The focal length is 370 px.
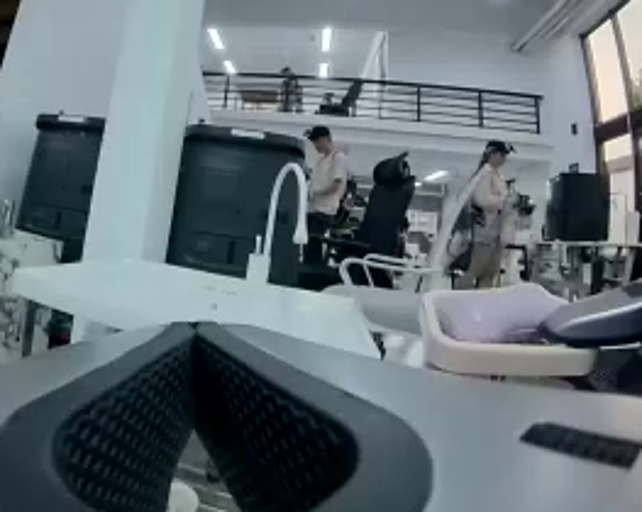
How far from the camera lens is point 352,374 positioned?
0.09m

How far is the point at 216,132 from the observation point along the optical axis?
1334 mm

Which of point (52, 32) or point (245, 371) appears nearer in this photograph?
point (245, 371)

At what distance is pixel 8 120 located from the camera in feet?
4.12

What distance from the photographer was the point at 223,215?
55.24 inches

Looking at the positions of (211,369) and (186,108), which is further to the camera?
(186,108)

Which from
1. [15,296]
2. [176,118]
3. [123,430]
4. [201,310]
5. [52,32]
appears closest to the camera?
[123,430]

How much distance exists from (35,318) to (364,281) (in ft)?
4.65

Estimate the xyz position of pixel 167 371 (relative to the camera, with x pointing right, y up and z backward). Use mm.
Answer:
(-38, -33, -94)

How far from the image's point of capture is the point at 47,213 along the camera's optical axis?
134.4 centimetres

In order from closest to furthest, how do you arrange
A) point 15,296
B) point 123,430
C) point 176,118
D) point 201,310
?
point 123,430 → point 201,310 → point 15,296 → point 176,118

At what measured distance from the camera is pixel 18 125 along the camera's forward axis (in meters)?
1.30

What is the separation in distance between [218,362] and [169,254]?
1.38m

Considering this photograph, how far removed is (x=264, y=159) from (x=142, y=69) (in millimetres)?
603

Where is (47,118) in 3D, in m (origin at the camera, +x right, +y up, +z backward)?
(-1.239, 0.583, -1.281)

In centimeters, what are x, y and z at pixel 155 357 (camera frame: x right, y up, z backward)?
(-3.9, -2.7, -8.9)

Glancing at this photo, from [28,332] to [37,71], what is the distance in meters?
1.39

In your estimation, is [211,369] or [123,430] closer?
[123,430]

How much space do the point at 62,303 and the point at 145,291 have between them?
18.4cm

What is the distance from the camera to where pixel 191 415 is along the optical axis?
112 mm

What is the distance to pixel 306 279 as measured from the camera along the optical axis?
5.900ft

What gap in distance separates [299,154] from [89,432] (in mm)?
1483

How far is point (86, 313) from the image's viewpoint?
61.1 centimetres
